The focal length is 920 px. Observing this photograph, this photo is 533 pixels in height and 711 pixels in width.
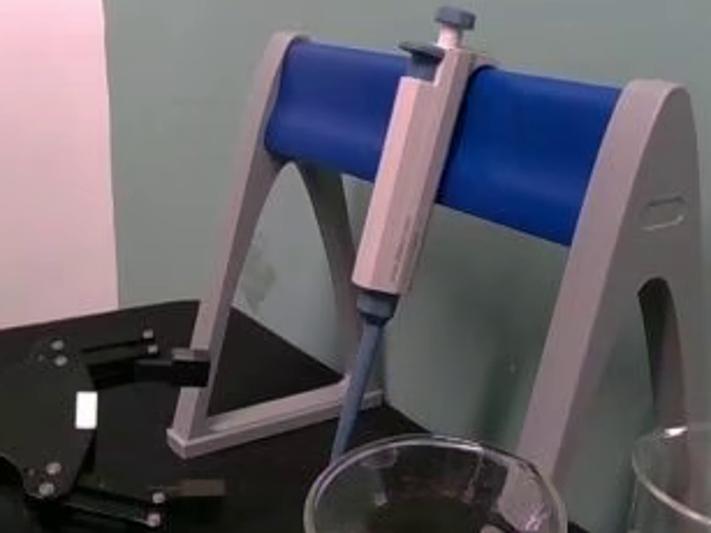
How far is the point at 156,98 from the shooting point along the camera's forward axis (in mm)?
987

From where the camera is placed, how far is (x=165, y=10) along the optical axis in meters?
0.932

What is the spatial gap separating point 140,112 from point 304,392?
48.1 cm

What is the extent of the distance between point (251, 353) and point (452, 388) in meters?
0.219

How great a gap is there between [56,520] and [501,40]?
36.5 cm

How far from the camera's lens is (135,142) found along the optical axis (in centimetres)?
105.5

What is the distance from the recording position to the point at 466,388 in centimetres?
62.4

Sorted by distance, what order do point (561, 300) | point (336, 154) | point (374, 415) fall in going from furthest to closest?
point (374, 415)
point (336, 154)
point (561, 300)

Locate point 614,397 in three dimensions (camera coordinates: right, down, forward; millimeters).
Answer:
(148, 75, 513)

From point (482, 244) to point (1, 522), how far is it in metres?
0.335

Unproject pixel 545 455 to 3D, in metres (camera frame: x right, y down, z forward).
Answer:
(0.079, 0.078, 0.375)

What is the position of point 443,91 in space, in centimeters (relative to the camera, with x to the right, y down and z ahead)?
(4.1, -8.1, 42.4)

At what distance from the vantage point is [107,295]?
46.00 inches

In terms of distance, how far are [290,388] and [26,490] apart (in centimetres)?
38.5

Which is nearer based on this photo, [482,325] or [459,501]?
[459,501]

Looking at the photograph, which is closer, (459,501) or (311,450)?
(459,501)

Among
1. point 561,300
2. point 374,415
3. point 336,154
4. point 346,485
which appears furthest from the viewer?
point 374,415

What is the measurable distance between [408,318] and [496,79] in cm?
27.5

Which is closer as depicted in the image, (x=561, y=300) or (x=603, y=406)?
(x=561, y=300)

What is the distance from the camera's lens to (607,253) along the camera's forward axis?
1.175ft

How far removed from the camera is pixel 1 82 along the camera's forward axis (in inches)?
40.53

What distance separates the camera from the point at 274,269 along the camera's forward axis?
0.828m

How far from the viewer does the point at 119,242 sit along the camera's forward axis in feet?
3.761
